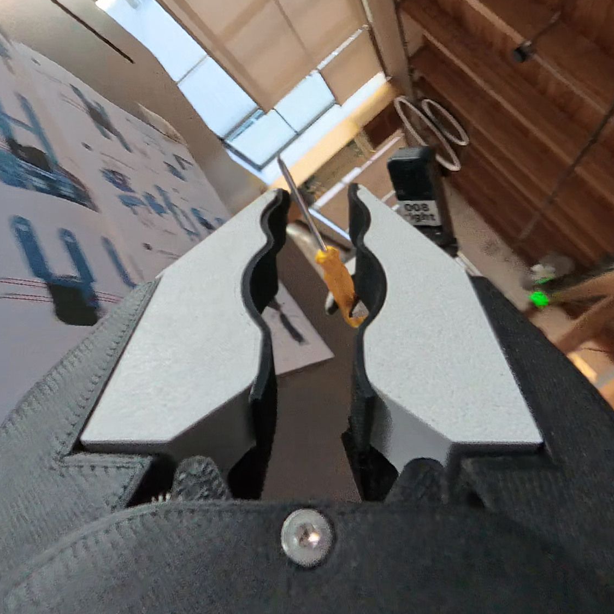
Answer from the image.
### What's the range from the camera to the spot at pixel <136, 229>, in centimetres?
26.2

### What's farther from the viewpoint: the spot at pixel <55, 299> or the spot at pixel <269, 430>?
spot at pixel <269, 430>

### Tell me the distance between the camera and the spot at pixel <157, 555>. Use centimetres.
5.5

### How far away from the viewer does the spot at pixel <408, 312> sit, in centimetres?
8.7

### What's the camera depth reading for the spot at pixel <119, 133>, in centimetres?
34.3

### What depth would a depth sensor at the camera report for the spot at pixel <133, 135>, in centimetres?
36.7

